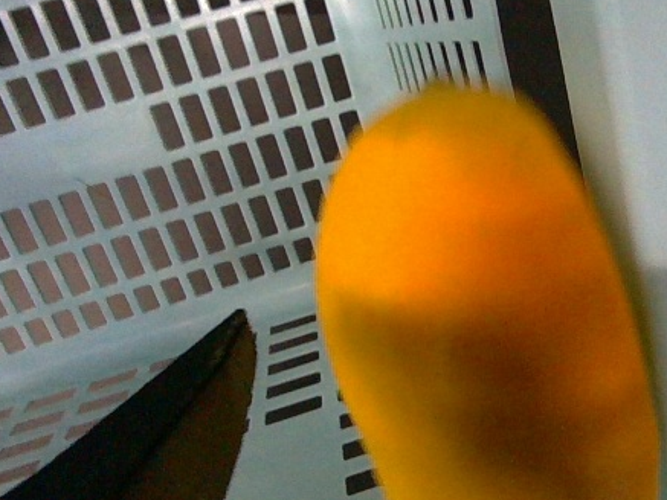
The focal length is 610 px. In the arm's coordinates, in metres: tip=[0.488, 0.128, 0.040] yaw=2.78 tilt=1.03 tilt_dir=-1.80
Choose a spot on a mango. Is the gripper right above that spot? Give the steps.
Mango: pixel (481, 334)
Going straight down, the gripper lands at: (468, 341)
Error right in the image ≈ 0.002 m
Error up in the image ≈ 0.002 m
Image right, in the arm's axes = (cos(yaw), sin(yaw)) = (cos(2.78), sin(2.78)) = (-0.935, 0.354)
Image up, in the arm's axes = (-sin(yaw), cos(yaw)) = (-0.354, -0.935)
Move = error right * image right + error up * image up = 0.002 * (-0.935, 0.354) + 0.002 * (-0.354, -0.935) = (-0.003, -0.001) m
Goal = tip + move = (0.488, 0.128) + (-0.003, -0.001) = (0.485, 0.127) m
Length of the move = sqrt((-0.003)^2 + (-0.001)^2) = 0.003 m
Lined up (within 0.02 m)? 0.003 < 0.02, so yes
